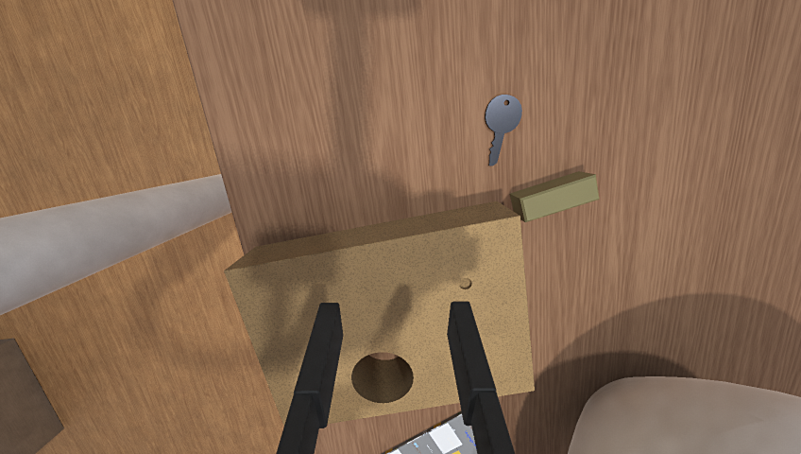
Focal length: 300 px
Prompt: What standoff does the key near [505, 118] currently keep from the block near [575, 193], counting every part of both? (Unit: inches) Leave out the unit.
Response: 1.1

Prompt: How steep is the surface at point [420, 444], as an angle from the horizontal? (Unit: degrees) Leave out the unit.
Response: 12

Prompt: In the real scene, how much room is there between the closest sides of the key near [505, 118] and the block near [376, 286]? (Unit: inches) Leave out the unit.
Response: 1.1

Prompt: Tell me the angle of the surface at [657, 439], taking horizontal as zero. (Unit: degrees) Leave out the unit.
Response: 69

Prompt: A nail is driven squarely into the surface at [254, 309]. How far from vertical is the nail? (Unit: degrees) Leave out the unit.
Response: 0

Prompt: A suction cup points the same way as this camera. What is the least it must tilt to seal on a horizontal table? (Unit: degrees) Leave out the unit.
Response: 16

